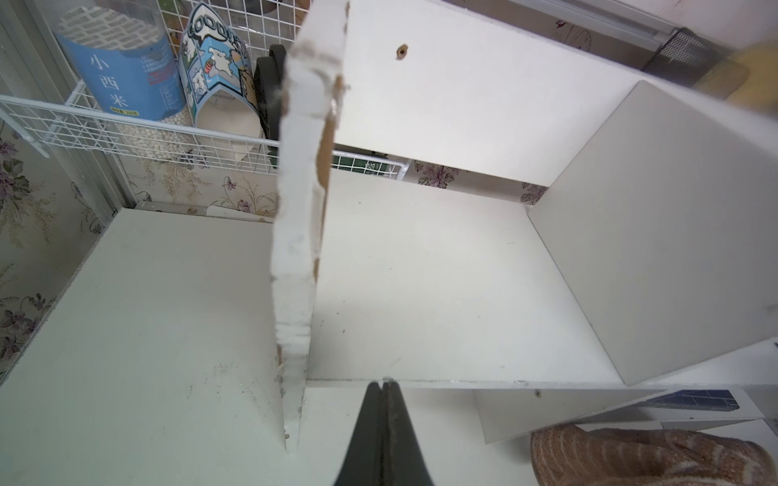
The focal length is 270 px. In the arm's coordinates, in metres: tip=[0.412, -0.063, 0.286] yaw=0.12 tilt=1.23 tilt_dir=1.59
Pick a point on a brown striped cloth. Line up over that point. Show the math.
Brown striped cloth: pixel (609, 456)
Going straight down, the gripper lands at: (313, 470)
Offset right in the image: about 0.227 m
Offset up in the image: about 0.001 m
Image right, in the arm's axes = (cos(yaw), sin(yaw)) = (cos(0.12), sin(0.12)) = (0.993, 0.120)
Image up, in the arm's axes = (-sin(yaw), cos(yaw)) = (-0.120, 0.993)
Move = offset right * image right + offset up * image up = 0.227 * (0.993, 0.120) + 0.001 * (-0.120, 0.993) = (0.225, 0.028) m
New position = tip + move = (0.412, -0.063) + (0.225, 0.028) = (0.637, -0.035) m
Distance to move = sqrt(0.225^2 + 0.028^2) = 0.227 m
Already lined up (within 0.02 m)? 0.227 >= 0.02, so no
